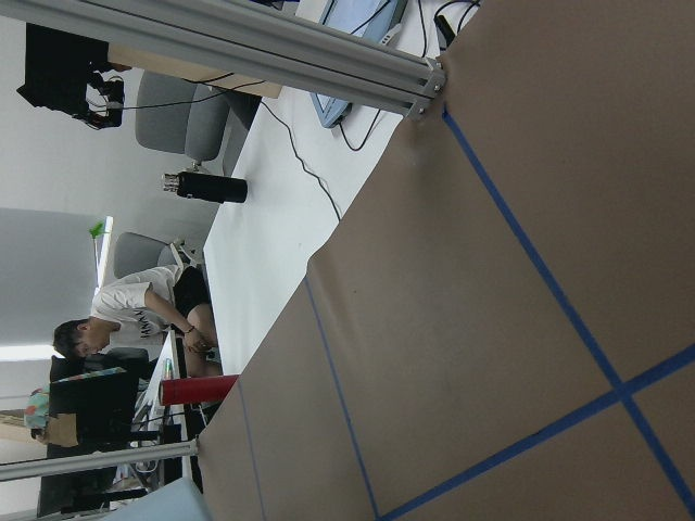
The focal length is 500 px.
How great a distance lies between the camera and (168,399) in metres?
1.235

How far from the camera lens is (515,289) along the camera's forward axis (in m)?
0.481

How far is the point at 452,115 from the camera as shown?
566mm

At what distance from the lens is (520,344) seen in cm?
47.3

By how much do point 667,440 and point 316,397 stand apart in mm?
541

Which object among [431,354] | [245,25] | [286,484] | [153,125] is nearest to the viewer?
[245,25]

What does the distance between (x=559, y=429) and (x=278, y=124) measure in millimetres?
1025

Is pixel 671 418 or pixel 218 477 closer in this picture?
pixel 671 418

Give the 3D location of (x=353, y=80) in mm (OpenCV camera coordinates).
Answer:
(5, -189, 534)

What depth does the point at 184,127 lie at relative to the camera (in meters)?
2.548

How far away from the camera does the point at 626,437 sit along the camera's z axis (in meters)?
0.385

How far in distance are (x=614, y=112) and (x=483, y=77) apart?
0.159 metres

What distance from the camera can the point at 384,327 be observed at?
2.168ft

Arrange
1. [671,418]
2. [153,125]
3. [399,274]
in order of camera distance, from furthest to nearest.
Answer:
[153,125]
[399,274]
[671,418]

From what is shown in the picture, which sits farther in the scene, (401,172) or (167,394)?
(167,394)

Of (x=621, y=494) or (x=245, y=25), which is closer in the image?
(x=621, y=494)

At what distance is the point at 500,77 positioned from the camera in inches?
19.99

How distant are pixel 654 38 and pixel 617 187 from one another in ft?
0.373

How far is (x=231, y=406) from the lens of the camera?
116.0 centimetres

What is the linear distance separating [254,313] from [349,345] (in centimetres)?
65.9

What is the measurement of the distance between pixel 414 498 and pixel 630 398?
0.309 metres

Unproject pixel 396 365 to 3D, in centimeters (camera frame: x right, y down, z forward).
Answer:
(6.1, 13.4, 63.4)

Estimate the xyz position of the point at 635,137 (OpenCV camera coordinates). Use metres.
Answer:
(0.222, -0.094, 0.388)
